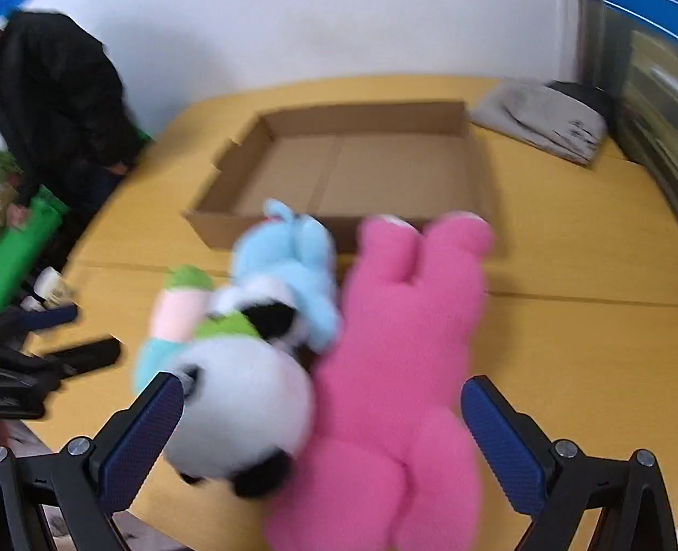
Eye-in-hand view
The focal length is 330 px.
Q: What distance separates pixel x=568, y=263 from the camera (millimetres)? Format: JSON
A: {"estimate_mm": 418}
Q: What distance separates pixel x=416, y=86 from the camera (millimetres)? Format: JSON
A: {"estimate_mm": 814}
Q: What distance separates pixel x=101, y=49 from the camera (millimetres)? Format: JSON
A: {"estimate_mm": 527}
Q: What distance separates pixel x=284, y=515 from the camera (millimetres)? Format: JSON
A: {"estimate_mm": 209}
Q: What distance separates pixel x=570, y=317 from the camera (millimetres)? Format: JSON
A: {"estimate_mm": 371}
Q: What distance separates pixel x=420, y=461 from the camera (millimetres)? Format: JSON
A: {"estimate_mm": 213}
Q: How far away does pixel x=150, y=314 sit from the point where this was shot (millimetres)? Format: JSON
A: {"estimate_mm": 489}
